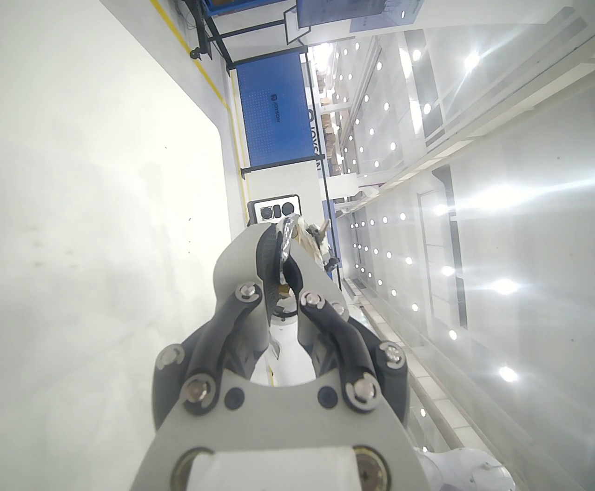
The depth at the tabletop at (92, 185) is 23 cm.
In terms of distance to the camera, between the silver shackle at (286, 234) and the spot at (358, 222) the larger belongs to the spot at (358, 222).
In this image, the spot at (352, 217) is behind the spot at (492, 275) by roughly 338 cm.
